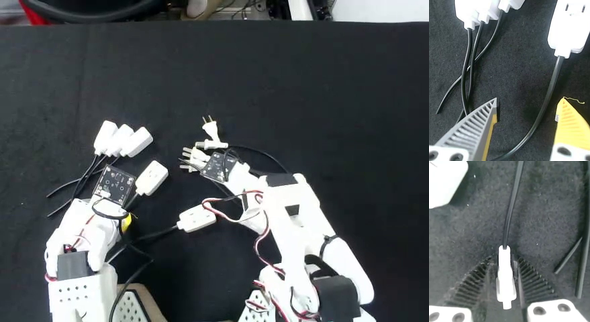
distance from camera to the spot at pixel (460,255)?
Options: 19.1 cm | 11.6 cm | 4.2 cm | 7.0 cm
11.6 cm
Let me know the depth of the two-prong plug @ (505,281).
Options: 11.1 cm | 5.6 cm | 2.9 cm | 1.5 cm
11.1 cm
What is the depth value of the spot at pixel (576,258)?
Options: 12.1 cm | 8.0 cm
12.1 cm
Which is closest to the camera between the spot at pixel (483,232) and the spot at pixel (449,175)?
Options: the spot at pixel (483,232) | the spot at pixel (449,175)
the spot at pixel (449,175)
